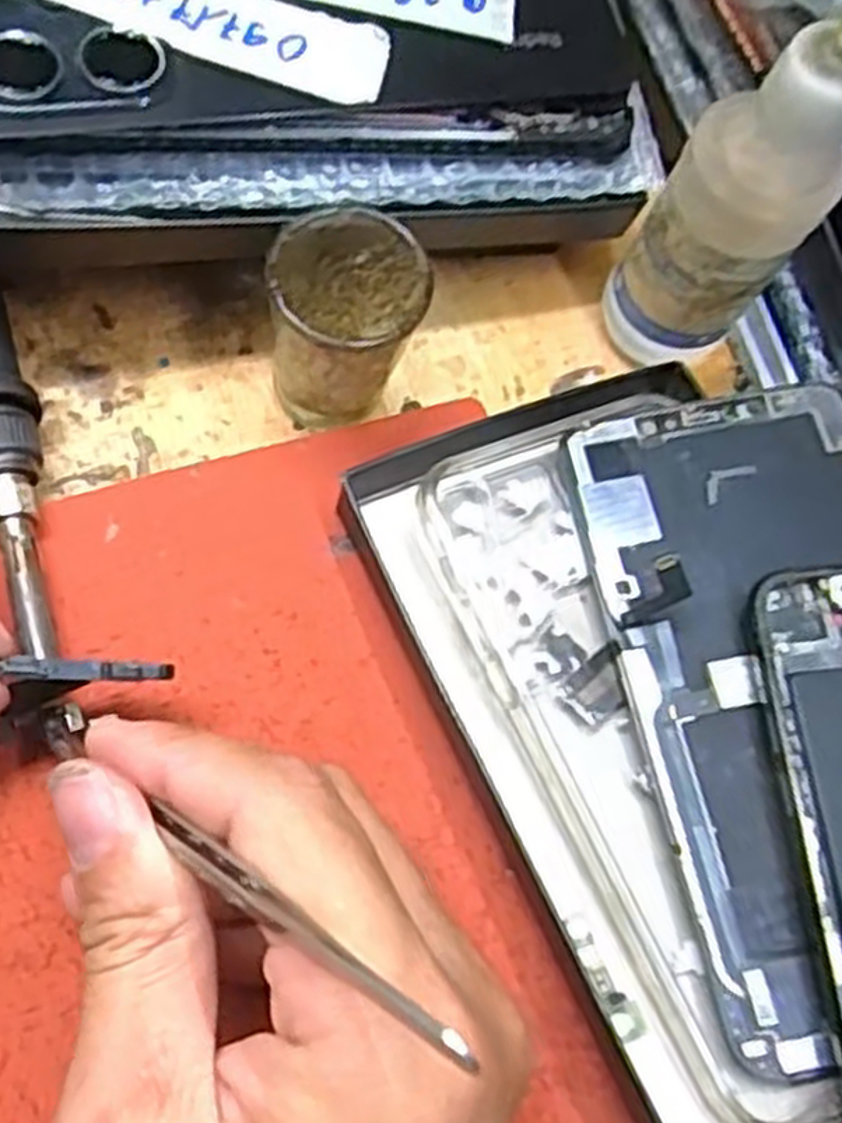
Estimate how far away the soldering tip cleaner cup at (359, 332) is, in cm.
26.0
